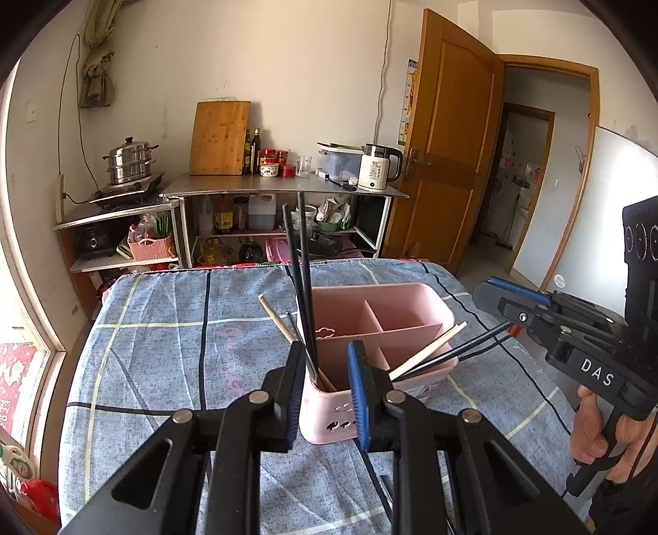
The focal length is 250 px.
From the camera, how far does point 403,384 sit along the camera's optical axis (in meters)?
0.198

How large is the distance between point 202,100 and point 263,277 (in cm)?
127.6

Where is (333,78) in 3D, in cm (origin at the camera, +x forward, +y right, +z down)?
(115.9, 5.2, -123.0)

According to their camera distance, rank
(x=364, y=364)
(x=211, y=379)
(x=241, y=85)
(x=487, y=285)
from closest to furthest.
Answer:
(x=364, y=364)
(x=487, y=285)
(x=211, y=379)
(x=241, y=85)

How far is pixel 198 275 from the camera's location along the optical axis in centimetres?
45.0

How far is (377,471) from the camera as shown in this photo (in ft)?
0.687

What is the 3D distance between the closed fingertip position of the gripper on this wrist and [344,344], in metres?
0.091

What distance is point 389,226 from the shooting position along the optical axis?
1491 millimetres

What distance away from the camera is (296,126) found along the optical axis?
128.2 centimetres

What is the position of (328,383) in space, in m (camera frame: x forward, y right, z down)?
(0.197, 0.003, 0.082)

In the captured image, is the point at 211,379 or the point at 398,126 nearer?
the point at 211,379

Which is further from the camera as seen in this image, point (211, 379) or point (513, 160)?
point (513, 160)

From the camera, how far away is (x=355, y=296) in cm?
25.3

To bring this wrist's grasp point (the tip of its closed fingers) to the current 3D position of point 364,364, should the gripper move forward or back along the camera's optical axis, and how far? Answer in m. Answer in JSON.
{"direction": "back", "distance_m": 0.029}

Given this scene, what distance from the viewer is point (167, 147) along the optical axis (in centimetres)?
108.7

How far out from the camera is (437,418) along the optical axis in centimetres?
7.3

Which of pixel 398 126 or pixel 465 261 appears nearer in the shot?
pixel 398 126

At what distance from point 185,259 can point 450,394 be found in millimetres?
1171

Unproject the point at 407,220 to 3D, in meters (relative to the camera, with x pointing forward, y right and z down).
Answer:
(1.480, 0.511, -0.386)

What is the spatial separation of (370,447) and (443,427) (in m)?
0.025

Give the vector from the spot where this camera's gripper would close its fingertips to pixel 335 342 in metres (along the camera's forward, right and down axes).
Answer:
(0.084, 0.009, 0.016)

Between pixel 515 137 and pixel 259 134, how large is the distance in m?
3.330

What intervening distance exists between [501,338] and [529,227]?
263.5 cm

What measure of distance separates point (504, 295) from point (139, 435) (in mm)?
365

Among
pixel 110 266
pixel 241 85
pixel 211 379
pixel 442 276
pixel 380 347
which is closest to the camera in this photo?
pixel 380 347

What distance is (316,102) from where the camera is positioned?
4.021 feet

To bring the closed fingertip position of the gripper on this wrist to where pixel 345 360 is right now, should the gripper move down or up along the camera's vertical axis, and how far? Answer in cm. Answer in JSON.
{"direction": "down", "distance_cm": 3.7}
